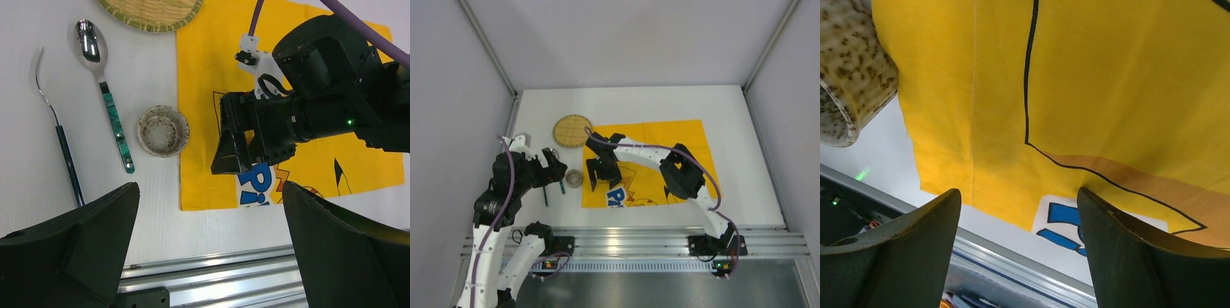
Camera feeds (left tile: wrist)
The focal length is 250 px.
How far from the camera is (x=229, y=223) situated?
1.340 ft

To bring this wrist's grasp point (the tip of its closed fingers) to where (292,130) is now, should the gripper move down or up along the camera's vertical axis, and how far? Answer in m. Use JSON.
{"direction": "up", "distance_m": 0.046}

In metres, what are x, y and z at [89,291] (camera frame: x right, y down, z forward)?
(-0.043, 0.049, 0.089)

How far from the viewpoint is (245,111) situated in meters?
0.315

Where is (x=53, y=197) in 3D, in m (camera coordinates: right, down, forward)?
(-0.198, 0.056, 0.317)

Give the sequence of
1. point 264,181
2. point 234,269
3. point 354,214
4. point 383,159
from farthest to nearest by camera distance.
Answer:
1. point 383,159
2. point 264,181
3. point 234,269
4. point 354,214

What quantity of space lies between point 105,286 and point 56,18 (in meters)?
0.363

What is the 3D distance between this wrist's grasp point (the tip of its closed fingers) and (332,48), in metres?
0.154

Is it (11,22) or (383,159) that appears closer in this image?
(11,22)

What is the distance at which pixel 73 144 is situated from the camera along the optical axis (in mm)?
330

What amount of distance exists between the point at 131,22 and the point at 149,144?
0.173 m

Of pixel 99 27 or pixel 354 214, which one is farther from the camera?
pixel 99 27

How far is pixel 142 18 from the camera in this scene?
362 millimetres

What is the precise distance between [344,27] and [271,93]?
0.132m

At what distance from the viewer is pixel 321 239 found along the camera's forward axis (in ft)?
0.314

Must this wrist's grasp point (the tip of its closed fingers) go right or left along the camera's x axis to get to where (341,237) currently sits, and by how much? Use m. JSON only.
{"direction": "right", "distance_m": 0.042}

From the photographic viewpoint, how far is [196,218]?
0.388m

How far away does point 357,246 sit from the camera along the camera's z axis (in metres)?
0.072

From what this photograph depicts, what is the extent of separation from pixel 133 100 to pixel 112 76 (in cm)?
4.3

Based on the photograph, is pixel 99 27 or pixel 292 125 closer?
pixel 292 125

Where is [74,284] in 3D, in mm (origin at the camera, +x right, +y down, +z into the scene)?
(-43, 42, 80)

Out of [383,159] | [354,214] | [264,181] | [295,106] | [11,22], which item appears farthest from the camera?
[383,159]

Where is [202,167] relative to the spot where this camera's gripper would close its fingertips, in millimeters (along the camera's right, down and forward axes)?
(-10, 1, 246)

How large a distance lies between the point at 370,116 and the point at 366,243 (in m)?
0.184

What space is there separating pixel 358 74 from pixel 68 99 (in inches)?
13.19

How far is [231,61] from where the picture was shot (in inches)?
16.77

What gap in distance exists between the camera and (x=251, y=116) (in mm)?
315
